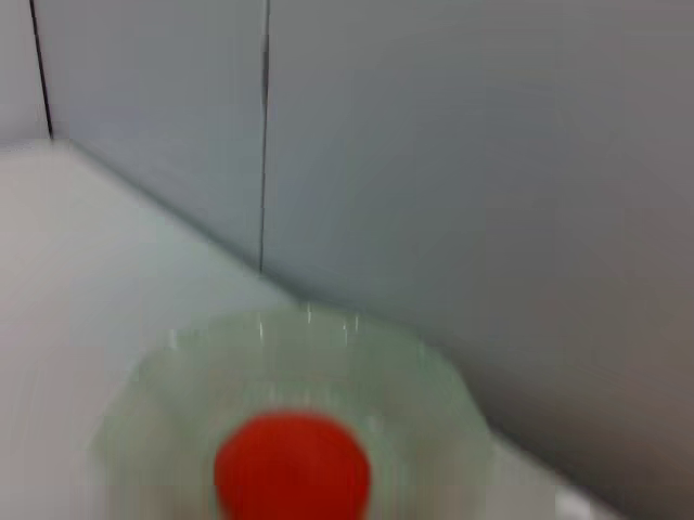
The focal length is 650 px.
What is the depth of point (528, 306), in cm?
44.4
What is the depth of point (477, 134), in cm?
41.1
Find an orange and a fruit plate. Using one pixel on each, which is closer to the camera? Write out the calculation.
Orange: at (291, 469), depth ~ 34.7 cm
Fruit plate: at (434, 379), depth ~ 42.8 cm
Depths: 34.7 < 42.8
Answer: orange
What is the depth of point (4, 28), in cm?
73.4
